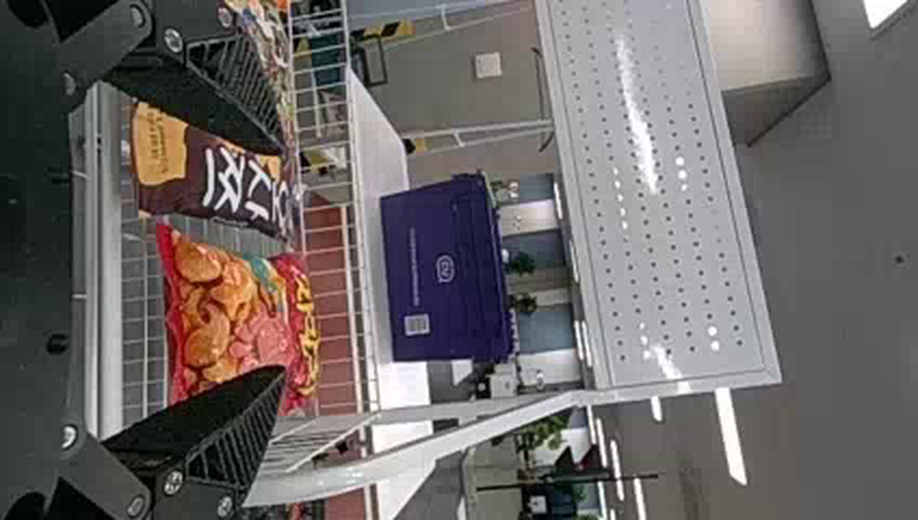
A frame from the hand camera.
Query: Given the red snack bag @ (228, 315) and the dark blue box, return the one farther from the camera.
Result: dark blue box
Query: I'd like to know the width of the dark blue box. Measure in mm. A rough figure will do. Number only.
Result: 334
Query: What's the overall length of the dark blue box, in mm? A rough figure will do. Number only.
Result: 497
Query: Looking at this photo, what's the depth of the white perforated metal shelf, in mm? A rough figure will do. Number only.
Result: 512
